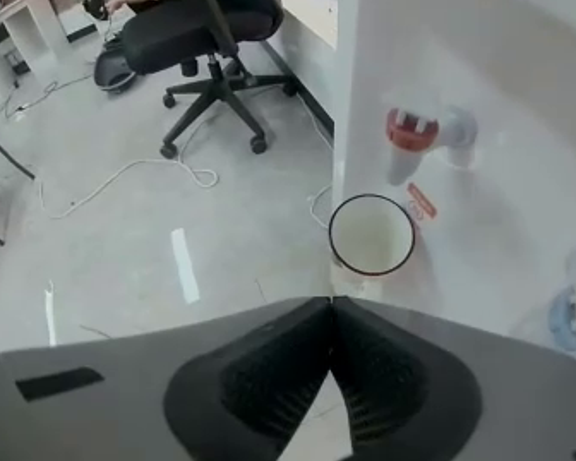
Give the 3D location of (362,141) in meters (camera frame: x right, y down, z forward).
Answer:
(0.061, -0.073, 0.198)

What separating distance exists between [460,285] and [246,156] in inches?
37.43

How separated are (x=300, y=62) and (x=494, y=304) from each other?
1.126m

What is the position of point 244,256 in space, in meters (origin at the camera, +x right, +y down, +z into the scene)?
(-0.138, 0.082, 0.841)

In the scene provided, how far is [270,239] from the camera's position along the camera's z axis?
854mm

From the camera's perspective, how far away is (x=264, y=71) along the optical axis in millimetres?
1236

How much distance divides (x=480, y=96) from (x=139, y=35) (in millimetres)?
990

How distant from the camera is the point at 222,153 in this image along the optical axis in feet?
3.413

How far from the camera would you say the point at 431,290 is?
233mm

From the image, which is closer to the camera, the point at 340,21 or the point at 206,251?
the point at 340,21

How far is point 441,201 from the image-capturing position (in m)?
0.168

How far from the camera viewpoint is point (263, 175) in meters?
0.967

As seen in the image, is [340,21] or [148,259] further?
[148,259]

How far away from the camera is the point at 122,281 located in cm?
85.1

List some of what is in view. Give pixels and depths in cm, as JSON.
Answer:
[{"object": "red tap", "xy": [414, 132], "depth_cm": 10.2}]

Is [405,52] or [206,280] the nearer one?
[405,52]

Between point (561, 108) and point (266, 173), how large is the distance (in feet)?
3.104

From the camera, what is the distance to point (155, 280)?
2.763 ft
